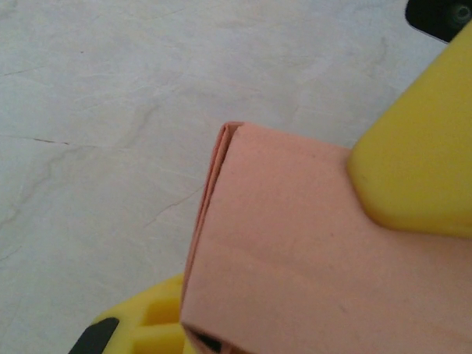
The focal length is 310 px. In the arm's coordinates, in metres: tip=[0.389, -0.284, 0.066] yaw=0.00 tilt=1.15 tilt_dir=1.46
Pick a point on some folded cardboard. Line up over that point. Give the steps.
Folded cardboard: pixel (285, 214)
Going straight down, the gripper lands at: (220, 283)
Error right in the picture ≈ 0.001 m
Error up in the picture ≈ -0.002 m
Picture right, in the arm's axes = (cos(yaw), sin(yaw)) = (cos(0.00), sin(0.00)) = (1.000, 0.000)
Picture up, in the arm's axes = (-sin(yaw), cos(yaw)) = (0.000, 1.000)
Move = error right · picture right + error up · picture up = 0.001 · (1.000, 0.000) + (-0.002) · (0.000, 1.000) = (0.001, -0.002) m
Goal = tip + move = (0.389, -0.284) + (0.001, -0.002) = (0.390, -0.286) m
Length of the move = √(0.001² + (-0.002)²) = 0.002 m
Lined up before moving (within 0.02 m)? 0.002 < 0.02, so yes
